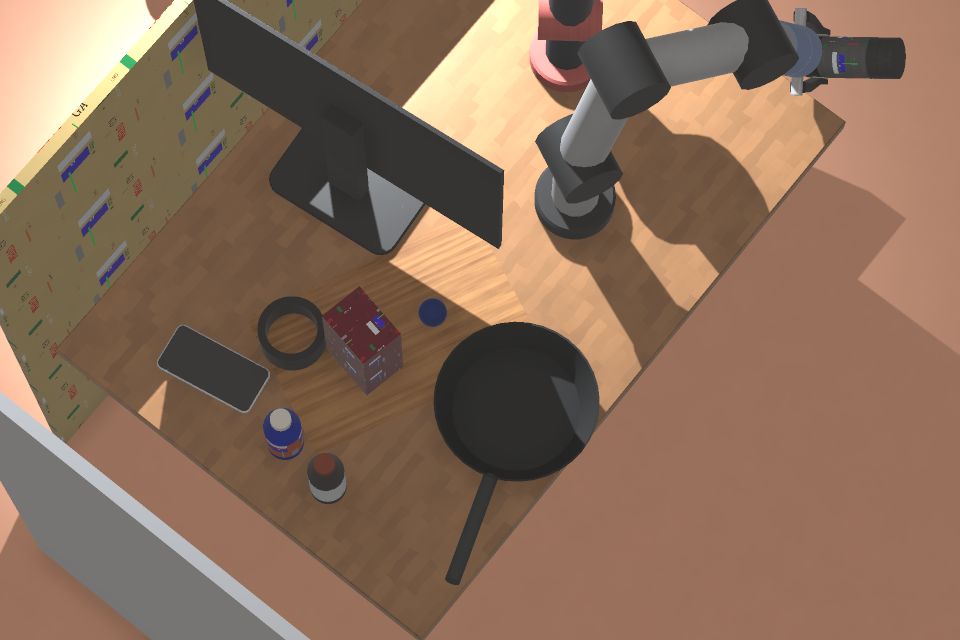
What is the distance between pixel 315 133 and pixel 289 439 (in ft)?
1.512

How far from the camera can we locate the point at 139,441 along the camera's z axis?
5.242 m

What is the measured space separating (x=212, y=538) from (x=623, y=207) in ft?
3.438

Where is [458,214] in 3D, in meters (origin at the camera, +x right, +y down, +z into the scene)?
(-0.031, -0.152, 4.434)

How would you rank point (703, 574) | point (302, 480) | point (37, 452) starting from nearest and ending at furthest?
point (37, 452) < point (302, 480) < point (703, 574)

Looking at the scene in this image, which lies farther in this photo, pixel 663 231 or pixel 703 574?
pixel 703 574

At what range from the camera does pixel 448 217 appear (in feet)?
14.682

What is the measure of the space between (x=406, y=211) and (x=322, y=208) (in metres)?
0.125

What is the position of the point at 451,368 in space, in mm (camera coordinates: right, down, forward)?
(-41, 70, 4476)

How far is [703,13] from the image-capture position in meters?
5.482

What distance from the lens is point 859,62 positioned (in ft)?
14.575

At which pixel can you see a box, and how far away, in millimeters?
(363, 340), 4348 millimeters

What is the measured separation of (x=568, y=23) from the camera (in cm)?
443.7

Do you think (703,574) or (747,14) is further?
(703,574)

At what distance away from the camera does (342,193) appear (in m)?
4.577

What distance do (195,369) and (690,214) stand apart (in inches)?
30.22

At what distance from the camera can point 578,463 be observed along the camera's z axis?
523.4cm

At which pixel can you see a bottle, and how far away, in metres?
[326, 478], 4.344 metres

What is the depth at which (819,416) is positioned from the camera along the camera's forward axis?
5.261 metres
